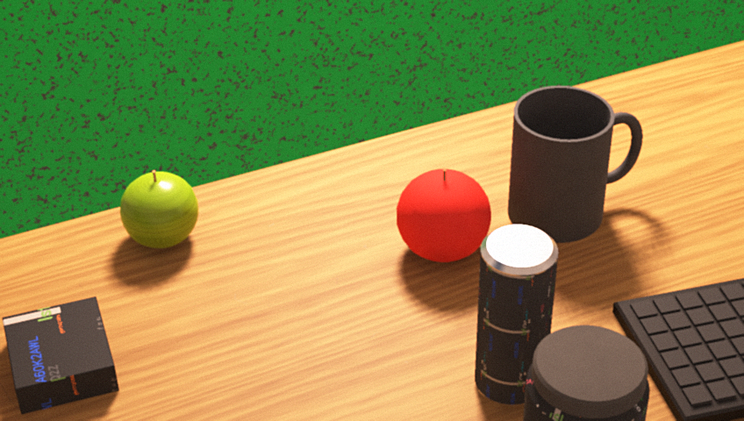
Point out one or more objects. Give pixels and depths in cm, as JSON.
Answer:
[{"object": "can", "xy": [512, 309], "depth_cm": 91.6}, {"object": "jar", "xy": [587, 377], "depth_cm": 82.5}]

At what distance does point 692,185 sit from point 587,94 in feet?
0.478

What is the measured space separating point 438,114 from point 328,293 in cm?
69.0

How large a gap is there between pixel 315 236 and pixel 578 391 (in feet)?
1.234

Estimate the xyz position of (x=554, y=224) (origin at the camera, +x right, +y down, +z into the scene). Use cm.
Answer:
(15.3, 1.2, 111.4)

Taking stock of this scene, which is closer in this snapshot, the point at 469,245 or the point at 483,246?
the point at 483,246

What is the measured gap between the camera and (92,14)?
144.5 cm

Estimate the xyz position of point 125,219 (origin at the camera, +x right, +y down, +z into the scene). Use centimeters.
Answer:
(-20.4, 0.8, 110.1)

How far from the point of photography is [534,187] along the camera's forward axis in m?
1.099

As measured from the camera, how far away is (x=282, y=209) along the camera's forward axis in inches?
45.95

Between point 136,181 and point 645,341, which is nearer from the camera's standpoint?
point 645,341

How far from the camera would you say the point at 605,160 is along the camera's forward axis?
109.5 centimetres

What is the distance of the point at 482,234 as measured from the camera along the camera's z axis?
108.0cm

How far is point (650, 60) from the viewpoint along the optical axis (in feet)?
6.019

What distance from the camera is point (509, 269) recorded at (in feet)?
2.945

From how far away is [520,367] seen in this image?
0.950m

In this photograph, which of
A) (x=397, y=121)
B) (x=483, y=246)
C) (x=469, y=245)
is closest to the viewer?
(x=483, y=246)

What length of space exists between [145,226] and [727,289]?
470mm
